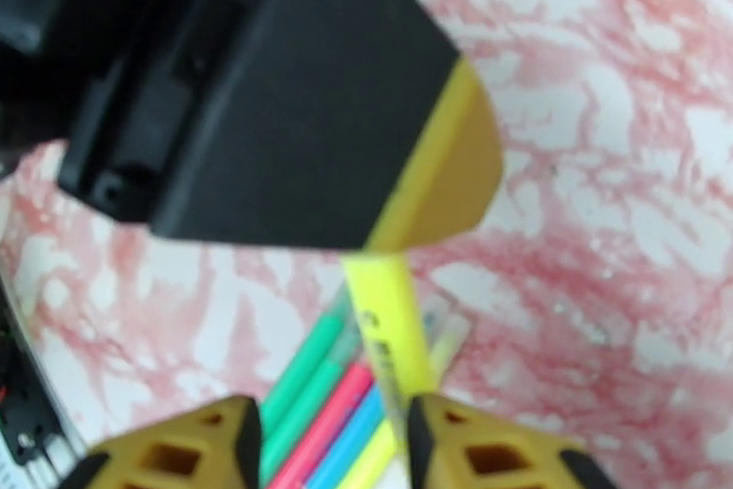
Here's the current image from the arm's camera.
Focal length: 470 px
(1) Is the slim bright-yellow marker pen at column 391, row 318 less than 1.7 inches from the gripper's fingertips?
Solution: Yes.
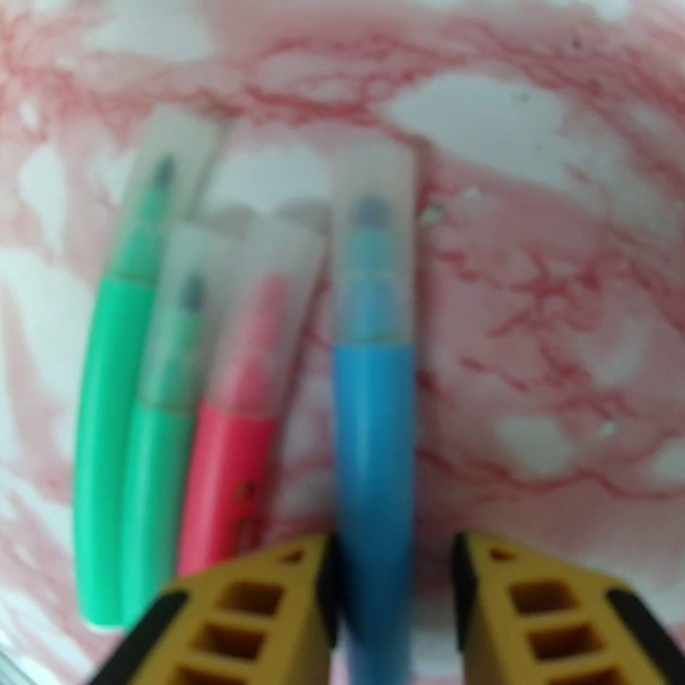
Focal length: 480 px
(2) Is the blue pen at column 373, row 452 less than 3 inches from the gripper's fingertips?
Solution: Yes.
